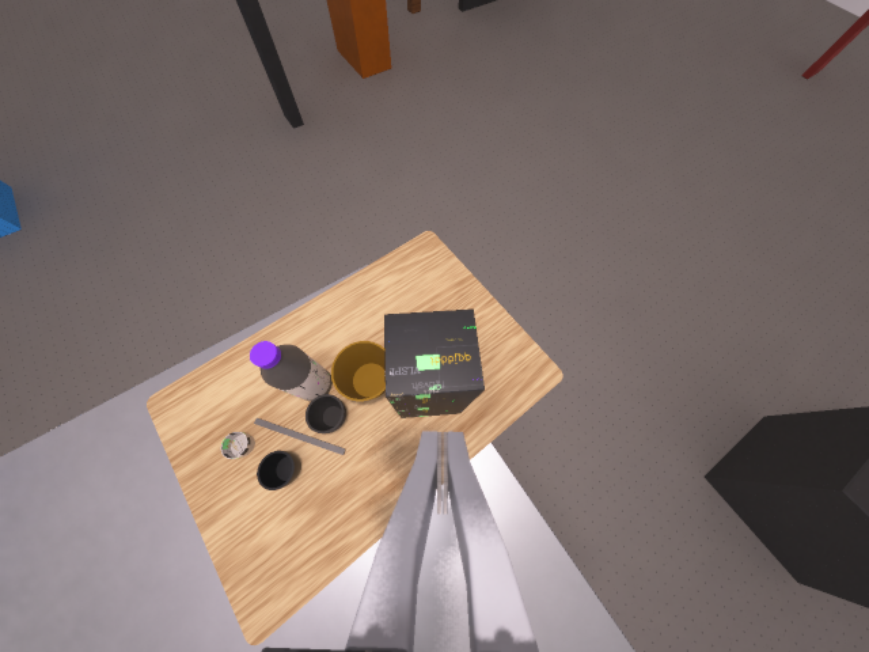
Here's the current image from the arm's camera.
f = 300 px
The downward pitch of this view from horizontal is 68 deg.
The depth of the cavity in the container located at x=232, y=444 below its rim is 21 mm.
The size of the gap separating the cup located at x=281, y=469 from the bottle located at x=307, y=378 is 77 mm.
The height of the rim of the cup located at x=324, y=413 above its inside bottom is 44 mm.
